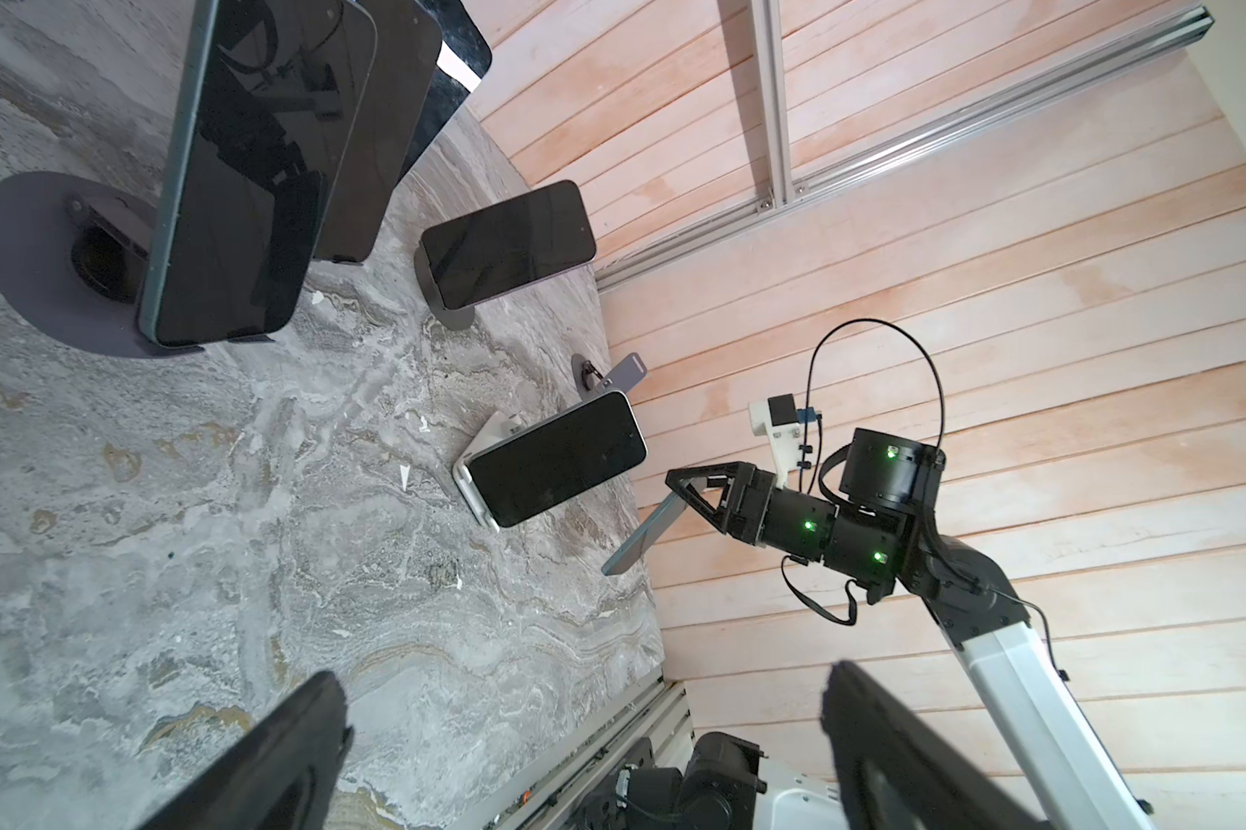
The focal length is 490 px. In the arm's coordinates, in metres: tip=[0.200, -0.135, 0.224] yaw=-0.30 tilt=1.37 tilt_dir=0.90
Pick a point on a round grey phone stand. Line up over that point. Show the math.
Round grey phone stand: pixel (69, 233)
Spot straight below the gripper: (47, 769)
Error right in the image ≈ -0.096 m (measured in the arm's xy plane; from this camera angle, the point appears right of the landing spot)
Error up in the image ≈ 0.182 m
Image right, in the arm's axes = (cos(yaw), sin(yaw)) = (cos(-0.30), sin(-0.30)) = (0.955, -0.296)
Image up, in the arm's axes = (-sin(yaw), cos(yaw)) = (0.296, 0.955)
Move = error right × image right + error up × image up = -0.096 × (0.955, -0.296) + 0.182 × (0.296, 0.955) = (-0.038, 0.202) m
New position = tip + move = (0.200, -0.135) + (-0.038, 0.202) = (0.162, 0.067) m
Distance to move = √((-0.038)² + 0.202²) = 0.206 m
Lined up already (within 0.02 m)? 0.206 ≥ 0.02, so no
